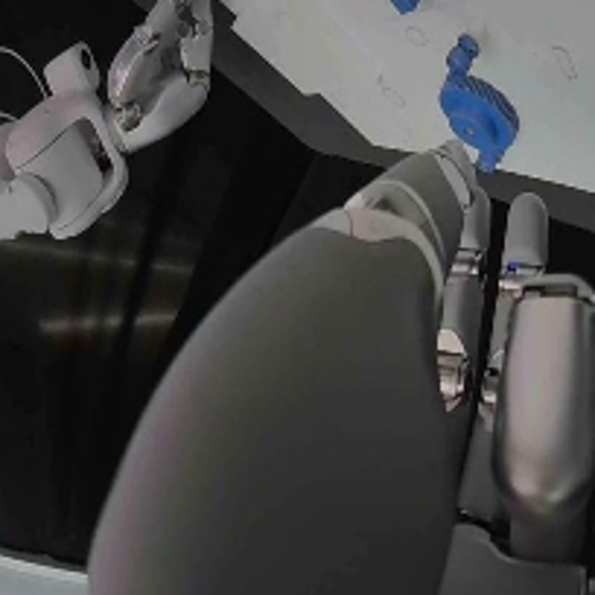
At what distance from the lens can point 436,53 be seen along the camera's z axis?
22.8cm

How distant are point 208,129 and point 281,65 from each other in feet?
2.360

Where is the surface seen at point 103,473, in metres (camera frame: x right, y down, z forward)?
(-0.699, 0.488, 1.268)

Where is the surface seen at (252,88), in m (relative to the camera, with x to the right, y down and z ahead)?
(-0.083, -0.278, 0.627)

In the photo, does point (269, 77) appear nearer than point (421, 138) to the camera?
No

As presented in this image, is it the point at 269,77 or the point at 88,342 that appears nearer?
the point at 269,77

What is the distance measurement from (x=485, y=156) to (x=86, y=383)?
1221 mm

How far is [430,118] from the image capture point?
314 millimetres

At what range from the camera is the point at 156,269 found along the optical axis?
1.130 m

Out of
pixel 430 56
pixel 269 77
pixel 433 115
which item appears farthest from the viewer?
pixel 269 77

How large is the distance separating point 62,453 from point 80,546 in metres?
0.402

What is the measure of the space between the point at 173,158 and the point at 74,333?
1.618ft

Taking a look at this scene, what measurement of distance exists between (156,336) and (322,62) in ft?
3.333

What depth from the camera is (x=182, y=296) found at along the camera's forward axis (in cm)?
120.2

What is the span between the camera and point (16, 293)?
0.944m

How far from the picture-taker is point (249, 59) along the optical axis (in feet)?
1.657

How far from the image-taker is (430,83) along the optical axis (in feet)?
0.867

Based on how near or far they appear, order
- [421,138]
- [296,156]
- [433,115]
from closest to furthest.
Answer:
[433,115] < [421,138] < [296,156]

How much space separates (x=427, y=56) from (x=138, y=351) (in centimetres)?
115.3

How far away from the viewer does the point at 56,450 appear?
45.31 inches

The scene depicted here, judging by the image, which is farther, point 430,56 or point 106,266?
point 106,266

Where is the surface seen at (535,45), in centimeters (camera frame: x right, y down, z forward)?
(11.8, -10.6, 16.0)

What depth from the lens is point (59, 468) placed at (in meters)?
1.175
